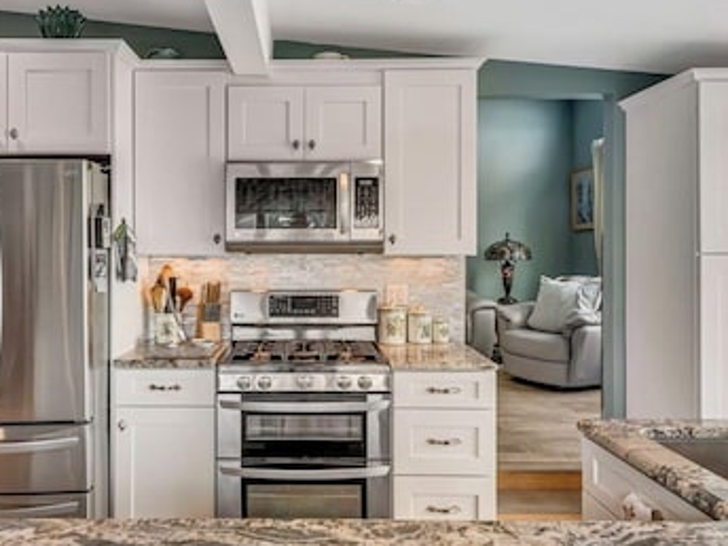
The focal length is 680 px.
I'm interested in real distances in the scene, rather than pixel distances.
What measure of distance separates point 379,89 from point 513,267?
188 inches

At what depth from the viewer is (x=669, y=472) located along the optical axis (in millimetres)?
1491

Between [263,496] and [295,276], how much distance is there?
1180 mm

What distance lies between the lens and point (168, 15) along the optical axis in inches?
131

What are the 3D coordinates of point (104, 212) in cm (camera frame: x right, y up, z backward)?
(-115, 27, -288)

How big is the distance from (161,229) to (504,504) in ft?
7.49

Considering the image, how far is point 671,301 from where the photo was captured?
352cm

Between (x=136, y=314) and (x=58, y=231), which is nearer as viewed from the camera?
(x=58, y=231)

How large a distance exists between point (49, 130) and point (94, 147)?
0.22 m

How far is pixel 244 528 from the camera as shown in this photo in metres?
1.13

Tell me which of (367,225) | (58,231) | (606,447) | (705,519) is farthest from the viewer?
(367,225)

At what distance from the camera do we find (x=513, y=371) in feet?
21.4

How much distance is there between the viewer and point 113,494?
2.84 meters

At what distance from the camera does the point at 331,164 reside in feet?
10.5

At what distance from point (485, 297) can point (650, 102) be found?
14.2 ft

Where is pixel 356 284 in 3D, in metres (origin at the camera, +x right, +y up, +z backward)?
(-0.05, -0.06, -3.63)

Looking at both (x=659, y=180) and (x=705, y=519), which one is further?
(x=659, y=180)

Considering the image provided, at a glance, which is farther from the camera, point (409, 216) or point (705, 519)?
point (409, 216)

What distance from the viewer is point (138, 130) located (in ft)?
10.4

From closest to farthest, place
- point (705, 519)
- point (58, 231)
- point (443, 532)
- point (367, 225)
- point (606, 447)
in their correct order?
point (443, 532)
point (705, 519)
point (606, 447)
point (58, 231)
point (367, 225)

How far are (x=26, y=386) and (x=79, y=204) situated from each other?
78 cm

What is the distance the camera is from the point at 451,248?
11.1 feet

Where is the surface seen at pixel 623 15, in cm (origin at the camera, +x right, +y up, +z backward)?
(109, 110, -297)
